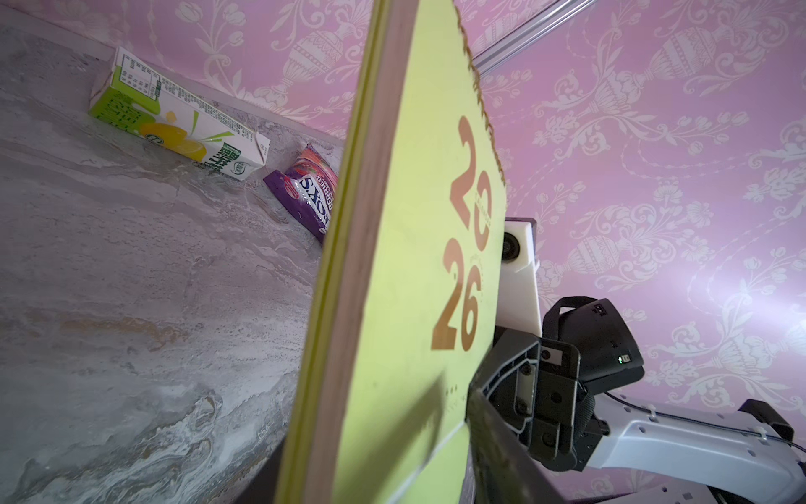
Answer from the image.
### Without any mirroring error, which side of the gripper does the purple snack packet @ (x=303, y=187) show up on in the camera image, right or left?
left

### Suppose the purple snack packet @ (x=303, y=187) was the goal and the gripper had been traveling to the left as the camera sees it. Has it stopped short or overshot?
stopped short

